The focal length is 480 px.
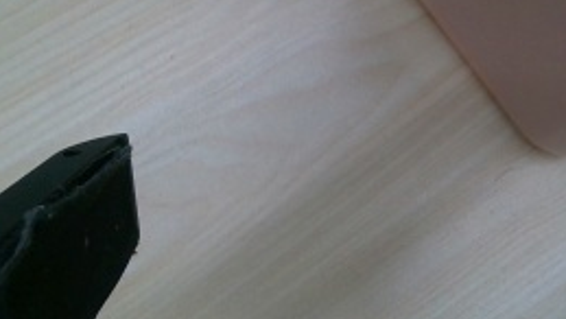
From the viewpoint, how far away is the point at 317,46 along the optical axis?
0.645ft

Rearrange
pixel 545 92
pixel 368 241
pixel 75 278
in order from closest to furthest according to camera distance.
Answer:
pixel 75 278 < pixel 545 92 < pixel 368 241

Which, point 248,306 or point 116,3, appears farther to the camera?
point 116,3

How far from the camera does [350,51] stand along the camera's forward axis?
0.20 meters

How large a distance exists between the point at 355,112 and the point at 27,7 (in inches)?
5.99

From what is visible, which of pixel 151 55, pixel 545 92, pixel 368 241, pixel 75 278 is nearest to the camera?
pixel 75 278

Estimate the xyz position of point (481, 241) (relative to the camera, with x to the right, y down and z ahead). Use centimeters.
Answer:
(7.6, 3.1, 17.7)

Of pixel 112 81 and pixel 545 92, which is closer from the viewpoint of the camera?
pixel 545 92

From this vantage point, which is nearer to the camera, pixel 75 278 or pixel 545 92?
pixel 75 278

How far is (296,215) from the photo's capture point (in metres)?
0.19

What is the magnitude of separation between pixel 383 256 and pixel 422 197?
0.090 ft

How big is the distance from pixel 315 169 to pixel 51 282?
0.13 meters

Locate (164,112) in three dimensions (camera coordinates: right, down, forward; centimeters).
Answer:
(-4.8, -2.0, 19.9)

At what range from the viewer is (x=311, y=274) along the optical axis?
0.18m

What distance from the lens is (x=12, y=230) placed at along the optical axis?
65mm

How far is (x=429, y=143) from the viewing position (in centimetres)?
18.5

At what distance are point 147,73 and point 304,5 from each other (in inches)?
2.86

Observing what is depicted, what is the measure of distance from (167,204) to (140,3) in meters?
0.09

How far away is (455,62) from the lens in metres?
0.19

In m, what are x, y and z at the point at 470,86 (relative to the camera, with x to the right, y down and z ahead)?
(0.077, -0.030, 0.187)

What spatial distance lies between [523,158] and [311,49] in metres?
0.10

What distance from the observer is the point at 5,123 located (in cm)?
20.6

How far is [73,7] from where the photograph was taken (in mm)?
212
